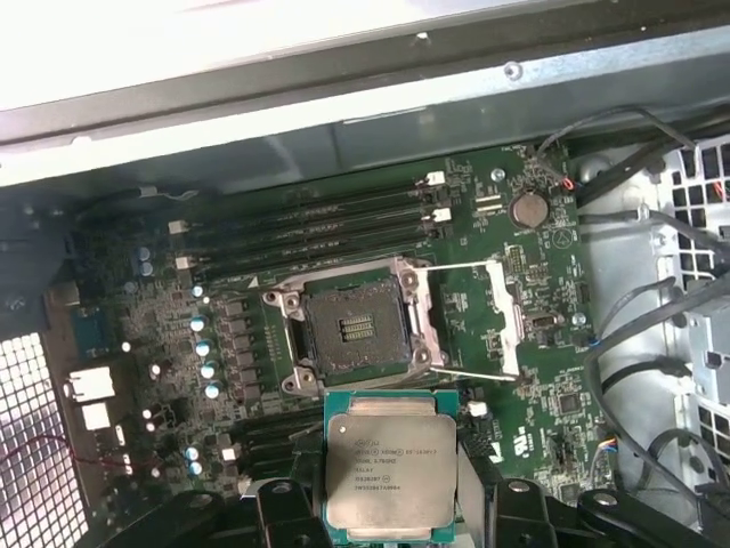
The cpu near (x=390, y=466) further away than the empty black socket near (x=351, y=329)?
a: No b: Yes
=> a: No
What's the range from the camera to pixel (x=718, y=133)?
a: 24.2 cm b: 12.0 cm
=> a: 24.2 cm
Straight-line distance, the cpu near (x=390, y=466) to pixel (x=529, y=496)?
a: 5.1 cm b: 7.5 cm
=> a: 5.1 cm
